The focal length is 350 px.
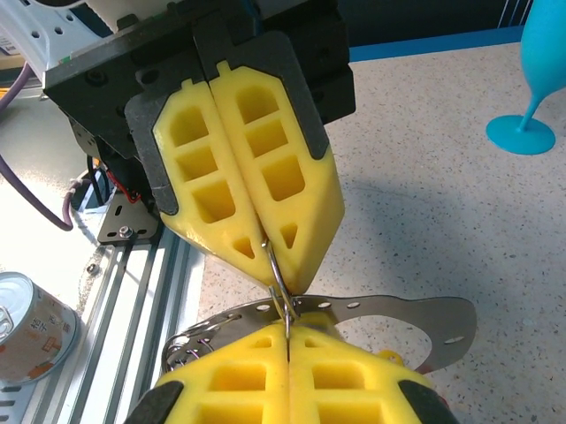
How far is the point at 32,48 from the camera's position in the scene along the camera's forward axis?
0.953ft

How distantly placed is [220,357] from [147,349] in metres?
0.271

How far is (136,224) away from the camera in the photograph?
0.385 m

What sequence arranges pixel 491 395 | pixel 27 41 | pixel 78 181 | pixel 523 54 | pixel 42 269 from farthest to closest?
pixel 78 181 → pixel 42 269 → pixel 523 54 → pixel 27 41 → pixel 491 395

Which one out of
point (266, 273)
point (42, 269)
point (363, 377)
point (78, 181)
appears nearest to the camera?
point (363, 377)

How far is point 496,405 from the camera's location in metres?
0.246

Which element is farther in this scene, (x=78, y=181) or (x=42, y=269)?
(x=78, y=181)

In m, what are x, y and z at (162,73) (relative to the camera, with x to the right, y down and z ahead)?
(-0.038, -0.044, 0.107)

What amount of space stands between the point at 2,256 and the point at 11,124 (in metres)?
0.315

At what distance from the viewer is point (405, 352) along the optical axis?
27.6cm

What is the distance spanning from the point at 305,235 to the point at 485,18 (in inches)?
27.88

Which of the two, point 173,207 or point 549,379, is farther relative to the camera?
point 549,379

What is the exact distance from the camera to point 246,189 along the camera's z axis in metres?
0.095

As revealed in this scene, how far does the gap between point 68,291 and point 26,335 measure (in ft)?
0.290

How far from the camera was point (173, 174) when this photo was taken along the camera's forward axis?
0.318 feet

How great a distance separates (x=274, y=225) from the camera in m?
0.092

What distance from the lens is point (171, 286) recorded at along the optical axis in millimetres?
345

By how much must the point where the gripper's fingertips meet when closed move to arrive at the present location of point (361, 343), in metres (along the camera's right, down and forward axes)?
(0.062, 0.071, 0.192)

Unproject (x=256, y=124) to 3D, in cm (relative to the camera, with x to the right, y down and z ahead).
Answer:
(-0.8, -2.5, 9.6)

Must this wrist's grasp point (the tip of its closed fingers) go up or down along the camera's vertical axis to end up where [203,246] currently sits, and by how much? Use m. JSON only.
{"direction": "up", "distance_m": 0.026}

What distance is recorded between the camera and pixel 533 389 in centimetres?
25.0

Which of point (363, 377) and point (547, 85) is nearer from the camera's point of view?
point (363, 377)

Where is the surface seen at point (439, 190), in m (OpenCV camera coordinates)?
(0.170, -0.028, 0.379)

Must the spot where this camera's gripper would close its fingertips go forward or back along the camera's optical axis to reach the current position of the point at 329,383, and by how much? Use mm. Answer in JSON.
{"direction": "back", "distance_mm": 21}

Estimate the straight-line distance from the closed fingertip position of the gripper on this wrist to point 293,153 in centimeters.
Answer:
5.1

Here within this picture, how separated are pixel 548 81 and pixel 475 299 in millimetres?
233

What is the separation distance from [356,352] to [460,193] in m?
0.351
